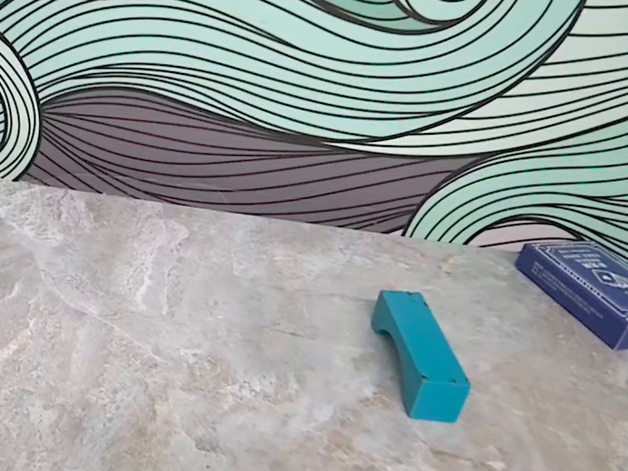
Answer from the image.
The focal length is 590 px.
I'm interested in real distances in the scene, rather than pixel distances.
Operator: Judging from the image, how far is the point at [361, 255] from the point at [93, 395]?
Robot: 231 millimetres
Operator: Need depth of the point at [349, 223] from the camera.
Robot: 527 millimetres
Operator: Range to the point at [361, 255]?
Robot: 457 millimetres
